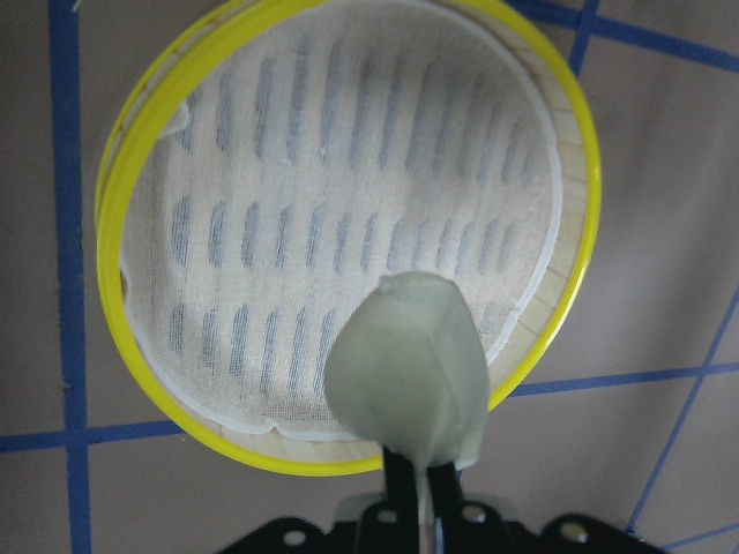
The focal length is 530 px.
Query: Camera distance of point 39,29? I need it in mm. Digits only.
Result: 197
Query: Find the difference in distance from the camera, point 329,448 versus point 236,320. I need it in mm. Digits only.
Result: 39
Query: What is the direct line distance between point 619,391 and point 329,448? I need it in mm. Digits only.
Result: 266
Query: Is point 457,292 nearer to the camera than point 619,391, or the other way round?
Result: point 457,292
